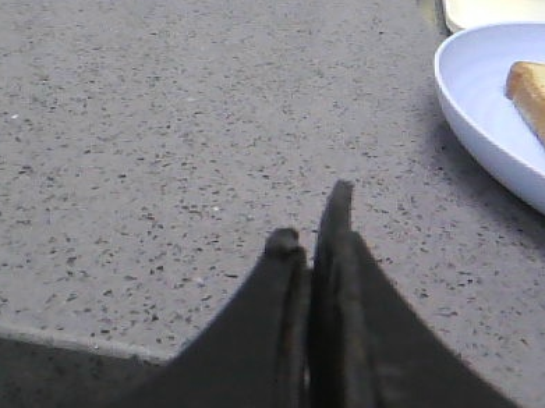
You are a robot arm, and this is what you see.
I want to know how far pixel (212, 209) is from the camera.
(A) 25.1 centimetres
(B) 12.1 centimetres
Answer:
(A) 25.1 centimetres
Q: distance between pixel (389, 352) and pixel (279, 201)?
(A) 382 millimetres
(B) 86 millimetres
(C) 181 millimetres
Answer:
(C) 181 millimetres
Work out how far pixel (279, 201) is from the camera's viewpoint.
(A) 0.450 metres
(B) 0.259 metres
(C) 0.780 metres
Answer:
(B) 0.259 metres
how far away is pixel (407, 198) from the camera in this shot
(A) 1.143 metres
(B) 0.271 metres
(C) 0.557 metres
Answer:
(B) 0.271 metres
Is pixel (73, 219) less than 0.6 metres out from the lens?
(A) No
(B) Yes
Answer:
(B) Yes
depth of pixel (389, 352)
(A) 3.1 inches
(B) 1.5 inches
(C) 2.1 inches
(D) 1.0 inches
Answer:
(A) 3.1 inches
